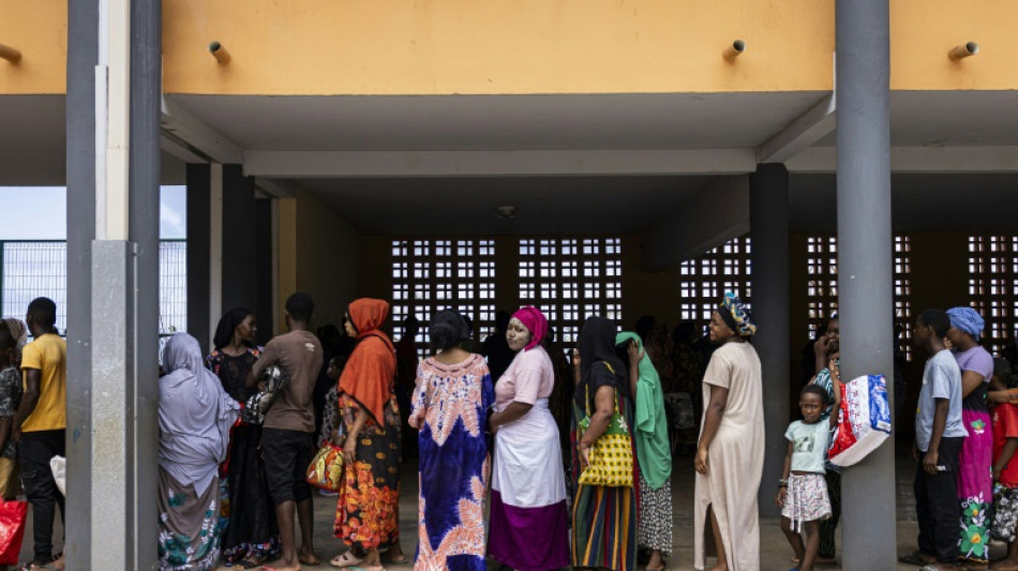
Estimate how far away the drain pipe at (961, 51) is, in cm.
558.6
